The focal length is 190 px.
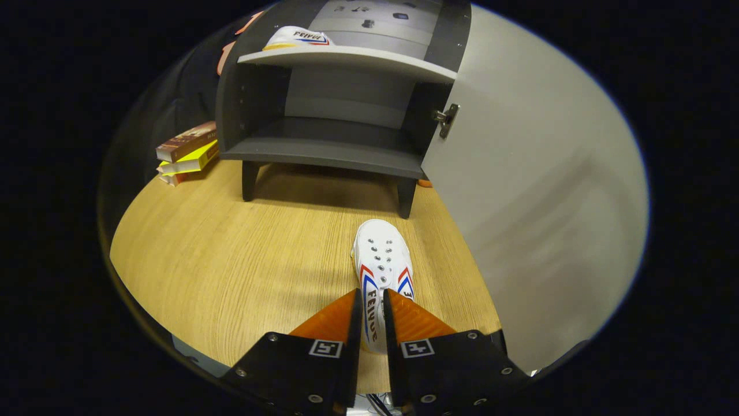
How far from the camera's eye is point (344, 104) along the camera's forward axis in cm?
44.7

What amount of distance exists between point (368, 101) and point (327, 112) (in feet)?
0.403

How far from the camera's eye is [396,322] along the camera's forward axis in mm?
93

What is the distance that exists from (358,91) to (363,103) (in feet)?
0.147

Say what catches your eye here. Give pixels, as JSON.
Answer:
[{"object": "light grey cabinet door", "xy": [537, 190]}, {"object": "pale wood-grain desk", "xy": [242, 266]}, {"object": "dark grey open-fronted shoe cabinet", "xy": [254, 86]}]

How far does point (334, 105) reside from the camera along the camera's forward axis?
1.459 ft

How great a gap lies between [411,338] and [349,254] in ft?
0.748

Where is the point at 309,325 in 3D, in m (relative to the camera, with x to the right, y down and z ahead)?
(-0.036, 0.071, 0.085)

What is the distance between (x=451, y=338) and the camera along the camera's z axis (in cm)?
6.3

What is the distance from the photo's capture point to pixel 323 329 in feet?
0.267

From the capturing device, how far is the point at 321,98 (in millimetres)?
420

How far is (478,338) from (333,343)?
6.5 cm

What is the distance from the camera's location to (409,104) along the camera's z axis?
45.0 centimetres

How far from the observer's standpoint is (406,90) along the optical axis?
423 millimetres

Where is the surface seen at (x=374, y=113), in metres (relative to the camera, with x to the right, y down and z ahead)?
(0.000, -0.342, 0.479)
